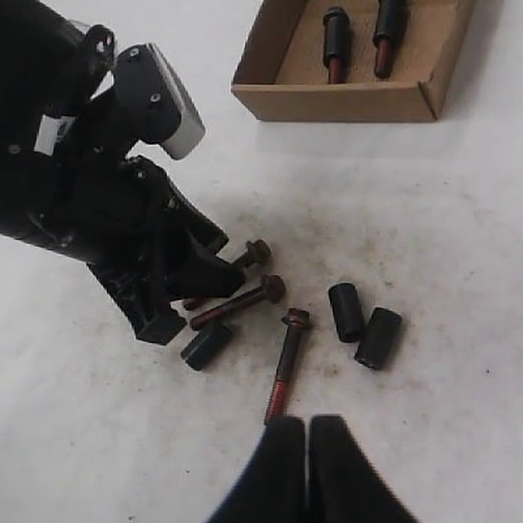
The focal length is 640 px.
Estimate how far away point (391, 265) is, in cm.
40.4
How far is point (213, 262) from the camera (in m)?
0.392
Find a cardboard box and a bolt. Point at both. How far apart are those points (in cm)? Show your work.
Cardboard box: pixel (286, 65), depth ≈ 51.8 cm
Bolt: pixel (271, 290), depth ≈ 42.0 cm
Difference across the image ≈ 18.0 cm
Depth difference = 51.8 - 42.0 = 9.8 cm
Straight-line distance = sqrt(difference across the image^2 + depth difference^2) = sqrt(18.0^2 + 9.8^2) = 20.5 cm
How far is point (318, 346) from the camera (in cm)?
40.2
